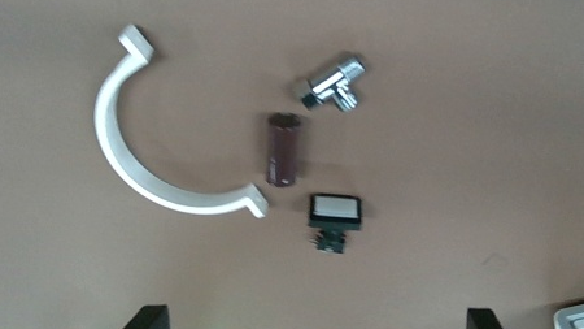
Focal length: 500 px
Starting at the metal valve in the picture, which horizontal direction leads away from the white curved clamp, left or right?

right

If y increases upward from the bottom of the image, is the y of the white curved clamp minus the y of the metal valve positive or negative?

negative

If this photo were printed on clear film and viewed from the back, would the metal valve be on the left or right of the white curved clamp?

left

